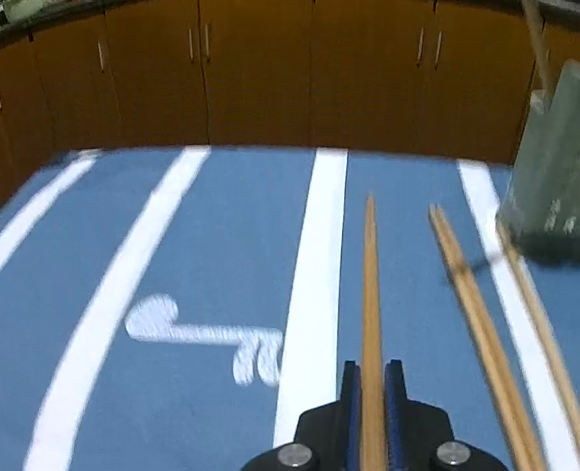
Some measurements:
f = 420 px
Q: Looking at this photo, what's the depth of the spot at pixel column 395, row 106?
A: 1.363 metres.
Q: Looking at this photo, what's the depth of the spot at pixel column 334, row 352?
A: 0.214 metres.
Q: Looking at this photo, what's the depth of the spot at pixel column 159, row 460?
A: 0.168 metres.
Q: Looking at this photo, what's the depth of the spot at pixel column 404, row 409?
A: 0.083 metres.
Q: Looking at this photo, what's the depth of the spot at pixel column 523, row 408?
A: 0.171 metres.
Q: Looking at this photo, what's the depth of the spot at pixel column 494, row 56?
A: 1.179 metres.
